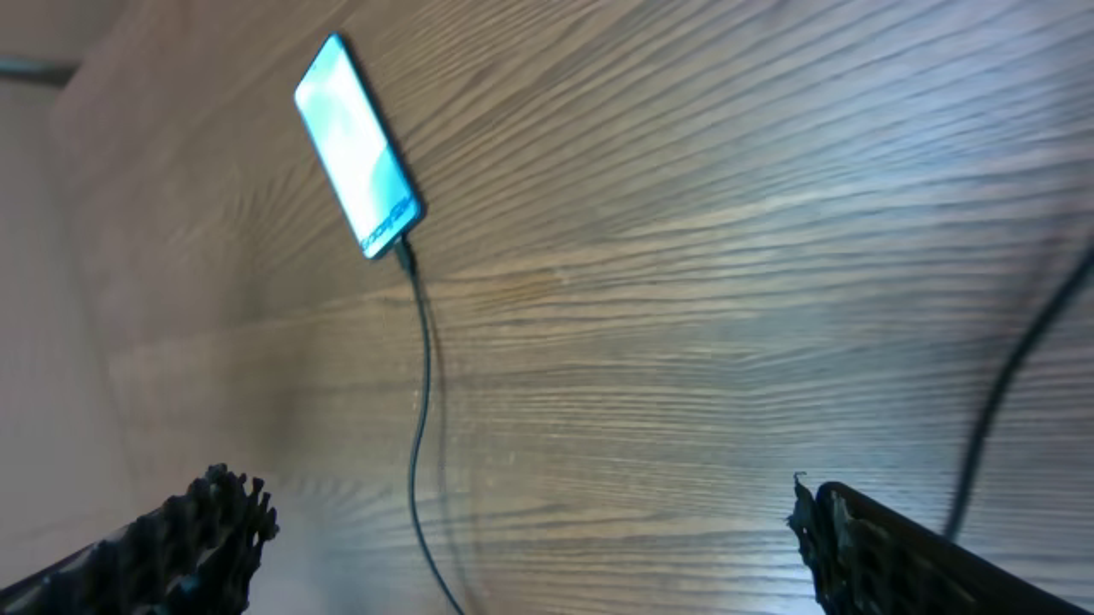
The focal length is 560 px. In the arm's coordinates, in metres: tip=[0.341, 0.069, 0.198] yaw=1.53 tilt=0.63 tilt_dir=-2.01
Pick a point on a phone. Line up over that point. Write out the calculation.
Phone: pixel (335, 103)
Spot straight below the gripper: (786, 306)
Error right in the image ≈ -0.325 m
Error up in the image ≈ 0.119 m
Image right, in the arm's axes = (cos(yaw), sin(yaw)) = (cos(1.53), sin(1.53)) = (0.041, 0.999)
Image up, in the arm's axes = (-sin(yaw), cos(yaw)) = (-0.999, 0.041)
Move = error right × image right + error up × image up = -0.325 × (0.041, 0.999) + 0.119 × (-0.999, 0.041) = (-0.132, -0.320) m
New position = tip + move = (0.341, 0.069) + (-0.132, -0.320) = (0.209, -0.251) m
Length of the move = √((-0.132)² + (-0.320)²) = 0.346 m
Lined up to begin with (within 0.02 m)? 0.346 ≥ 0.02, so no
